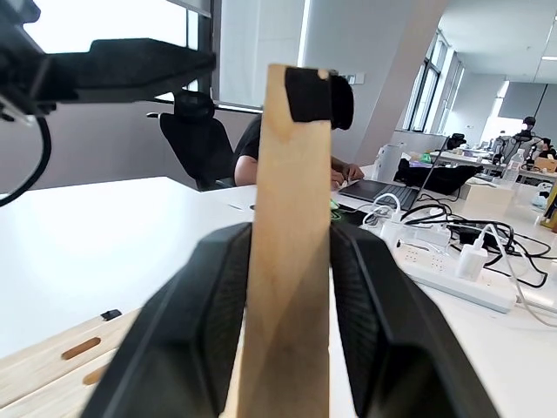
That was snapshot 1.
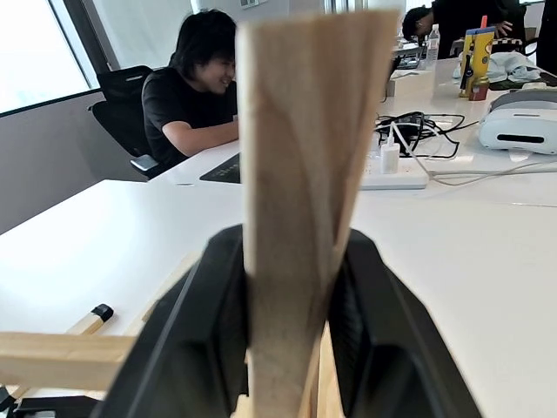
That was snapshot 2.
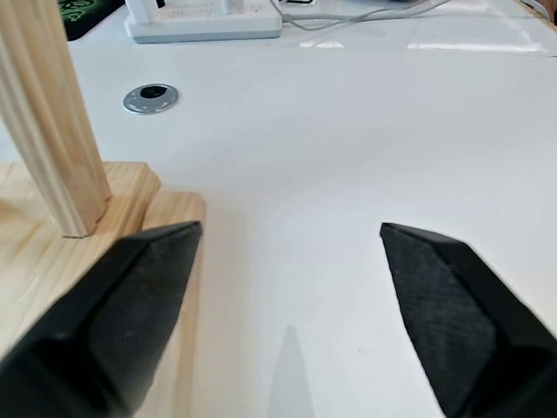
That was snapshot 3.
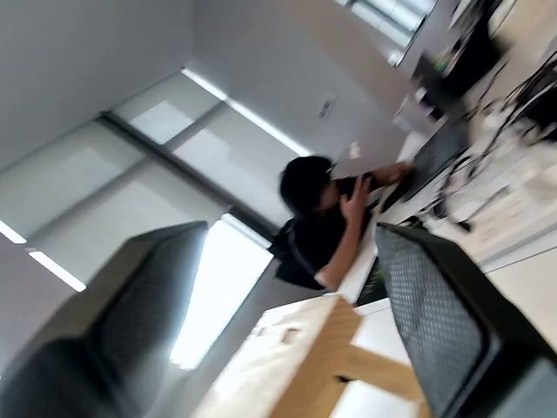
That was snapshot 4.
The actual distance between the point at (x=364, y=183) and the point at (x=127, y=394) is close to 37.7 inches.
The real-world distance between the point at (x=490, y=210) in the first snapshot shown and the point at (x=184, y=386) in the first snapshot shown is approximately 47.0 inches.
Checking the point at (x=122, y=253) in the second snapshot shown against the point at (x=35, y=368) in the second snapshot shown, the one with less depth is the point at (x=35, y=368) in the second snapshot shown.
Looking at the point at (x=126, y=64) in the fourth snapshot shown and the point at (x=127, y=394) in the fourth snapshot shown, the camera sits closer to the point at (x=127, y=394) in the fourth snapshot shown.
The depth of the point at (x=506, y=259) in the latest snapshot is 14.6 inches.
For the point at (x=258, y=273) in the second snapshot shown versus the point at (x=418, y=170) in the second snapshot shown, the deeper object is the point at (x=418, y=170) in the second snapshot shown.
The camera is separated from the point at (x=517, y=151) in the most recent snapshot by 18.6 inches.
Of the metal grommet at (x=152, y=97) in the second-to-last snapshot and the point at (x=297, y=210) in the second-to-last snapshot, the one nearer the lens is the point at (x=297, y=210) in the second-to-last snapshot.
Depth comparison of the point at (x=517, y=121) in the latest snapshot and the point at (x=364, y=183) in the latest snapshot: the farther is the point at (x=364, y=183) in the latest snapshot.
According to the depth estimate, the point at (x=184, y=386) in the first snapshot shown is 2.2 inches from the camera.
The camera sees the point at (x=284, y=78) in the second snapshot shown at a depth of 2.0 inches.
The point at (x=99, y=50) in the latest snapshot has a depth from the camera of 72.0 inches.
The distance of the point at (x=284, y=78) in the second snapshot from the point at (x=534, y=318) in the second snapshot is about 13.1 inches.
